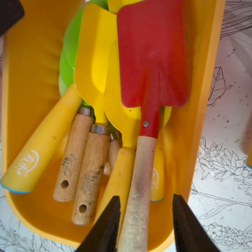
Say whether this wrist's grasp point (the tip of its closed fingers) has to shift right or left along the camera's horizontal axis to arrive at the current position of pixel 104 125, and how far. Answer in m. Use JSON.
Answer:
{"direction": "left", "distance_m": 0.036}

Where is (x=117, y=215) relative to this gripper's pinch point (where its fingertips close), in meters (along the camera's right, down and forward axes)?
(-0.020, 0.004, -0.002)

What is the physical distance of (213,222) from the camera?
164 mm

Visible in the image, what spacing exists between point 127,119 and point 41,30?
0.371 feet

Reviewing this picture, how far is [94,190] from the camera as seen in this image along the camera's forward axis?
0.460 ft

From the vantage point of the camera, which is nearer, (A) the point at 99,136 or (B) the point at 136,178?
(B) the point at 136,178

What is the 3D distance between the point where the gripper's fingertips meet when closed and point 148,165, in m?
0.03

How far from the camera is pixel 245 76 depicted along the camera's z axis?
135 millimetres

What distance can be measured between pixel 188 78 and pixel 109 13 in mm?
95

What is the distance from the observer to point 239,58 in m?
0.14

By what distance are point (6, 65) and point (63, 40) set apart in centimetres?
6.0

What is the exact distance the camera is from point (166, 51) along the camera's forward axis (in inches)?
4.54

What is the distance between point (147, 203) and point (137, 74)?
99 millimetres

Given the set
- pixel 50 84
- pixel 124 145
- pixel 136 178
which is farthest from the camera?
pixel 50 84

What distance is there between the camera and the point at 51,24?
15.2cm

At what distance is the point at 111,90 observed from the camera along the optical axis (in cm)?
14.5

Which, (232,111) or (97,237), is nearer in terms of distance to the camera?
(97,237)

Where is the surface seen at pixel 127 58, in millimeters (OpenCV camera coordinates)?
(2, -56, 125)

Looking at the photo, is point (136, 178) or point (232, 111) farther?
point (232, 111)

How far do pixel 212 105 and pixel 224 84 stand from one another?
0.080 feet

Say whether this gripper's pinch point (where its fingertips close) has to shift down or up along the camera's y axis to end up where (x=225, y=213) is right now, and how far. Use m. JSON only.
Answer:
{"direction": "down", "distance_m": 0.051}

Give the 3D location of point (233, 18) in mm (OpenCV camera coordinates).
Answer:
(114, -106, 132)

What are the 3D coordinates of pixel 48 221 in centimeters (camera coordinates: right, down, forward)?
(-7.4, 8.7, 15.3)

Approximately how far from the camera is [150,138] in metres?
0.12

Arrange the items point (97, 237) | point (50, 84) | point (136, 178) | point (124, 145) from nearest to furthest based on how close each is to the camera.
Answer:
point (97, 237), point (136, 178), point (124, 145), point (50, 84)

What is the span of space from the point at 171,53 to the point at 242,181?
159 mm

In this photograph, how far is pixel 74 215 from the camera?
0.460 feet
